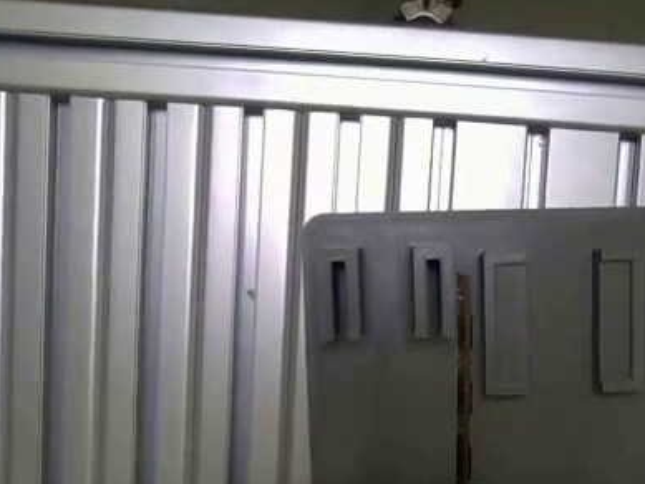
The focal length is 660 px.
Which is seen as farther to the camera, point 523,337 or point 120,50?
point 120,50

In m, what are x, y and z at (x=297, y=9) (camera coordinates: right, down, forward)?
(-0.036, -0.372, 1.105)

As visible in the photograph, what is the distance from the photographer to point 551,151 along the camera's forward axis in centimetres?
26.9

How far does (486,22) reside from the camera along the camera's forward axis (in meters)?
1.068

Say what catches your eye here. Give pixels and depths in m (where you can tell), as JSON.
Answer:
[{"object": "ram", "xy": [460, 377]}, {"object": "ribbed aluminium table", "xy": [93, 320], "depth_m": 0.286}, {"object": "grey plastic tray", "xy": [556, 453], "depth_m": 0.257}]

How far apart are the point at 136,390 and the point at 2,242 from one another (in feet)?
0.269

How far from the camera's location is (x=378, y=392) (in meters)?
0.264

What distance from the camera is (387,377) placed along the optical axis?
0.263 meters

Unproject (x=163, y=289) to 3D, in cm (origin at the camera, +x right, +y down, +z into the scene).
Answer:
(-6.6, 2.0, 28.3)

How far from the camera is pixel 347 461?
26.4 cm

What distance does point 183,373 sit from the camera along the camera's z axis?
28.1cm

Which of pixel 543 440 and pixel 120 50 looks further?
pixel 120 50

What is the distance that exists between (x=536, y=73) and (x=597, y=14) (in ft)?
2.981

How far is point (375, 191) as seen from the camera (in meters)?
0.275

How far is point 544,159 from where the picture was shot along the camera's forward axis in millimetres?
270

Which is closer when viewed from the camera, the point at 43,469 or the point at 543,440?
the point at 543,440

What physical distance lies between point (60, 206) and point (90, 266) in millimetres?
28

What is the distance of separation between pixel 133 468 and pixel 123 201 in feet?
0.369
